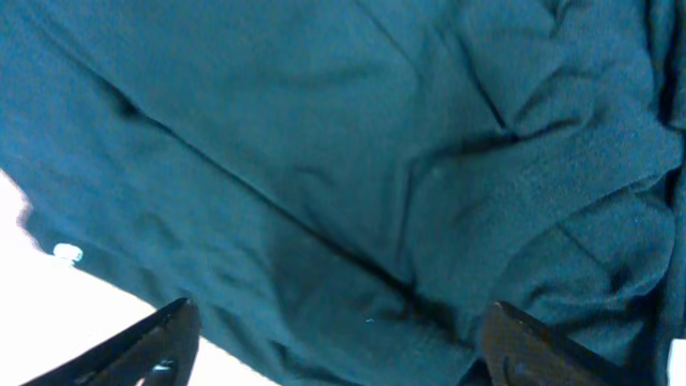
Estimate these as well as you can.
Camera distance of the spot at (x=58, y=256), in cm? Roughly is fine. Spell it out.
Nineteen centimetres.
The spot at (x=520, y=28) is how far from the camera, in cm? Roughly is fine. Spell it out.
Fourteen centimetres.
How much distance separates the camera from the spot at (x=134, y=270), in cm? Roughly is fine. Spell it out.
Eighteen centimetres.
For this image, is the camera closer to the spot at (x=134, y=300) or not, when compared with the spot at (x=324, y=210)? (yes/no)
No.
Now find how far the spot at (x=448, y=49) is from the spot at (x=58, y=256). (in cm) Roughly is fine. Spell it out.
Twenty-three centimetres.
Please tell me the depth of the spot at (x=448, y=49) as seen from the camera. (in cm) Roughly is fine. Spell it out.
Fifteen centimetres.
